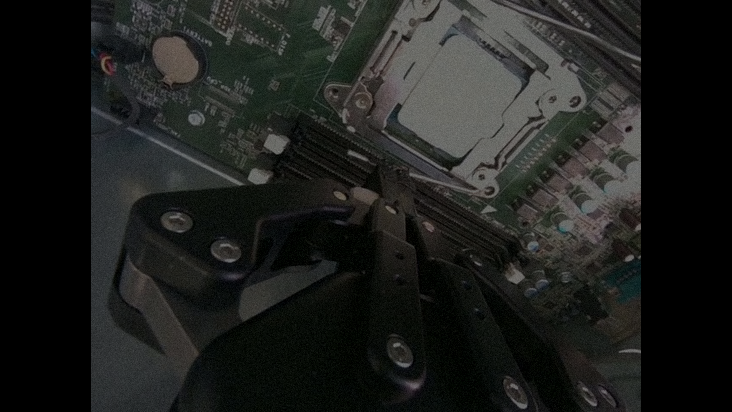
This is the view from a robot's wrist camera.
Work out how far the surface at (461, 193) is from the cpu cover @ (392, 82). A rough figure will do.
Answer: 0.07m
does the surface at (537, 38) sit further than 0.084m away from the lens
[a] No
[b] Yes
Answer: [b] Yes
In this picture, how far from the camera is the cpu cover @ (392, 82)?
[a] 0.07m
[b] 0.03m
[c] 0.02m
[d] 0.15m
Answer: [d] 0.15m
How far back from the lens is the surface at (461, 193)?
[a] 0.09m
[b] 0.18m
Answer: [b] 0.18m
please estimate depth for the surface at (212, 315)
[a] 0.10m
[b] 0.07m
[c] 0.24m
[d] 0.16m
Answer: [b] 0.07m
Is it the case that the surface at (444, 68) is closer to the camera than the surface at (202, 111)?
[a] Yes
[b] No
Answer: [a] Yes
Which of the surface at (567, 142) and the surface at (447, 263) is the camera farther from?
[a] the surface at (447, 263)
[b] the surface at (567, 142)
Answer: [b] the surface at (567, 142)
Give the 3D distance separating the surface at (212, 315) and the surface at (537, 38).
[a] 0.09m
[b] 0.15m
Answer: [b] 0.15m
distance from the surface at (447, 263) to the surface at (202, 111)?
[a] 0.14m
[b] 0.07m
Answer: [a] 0.14m
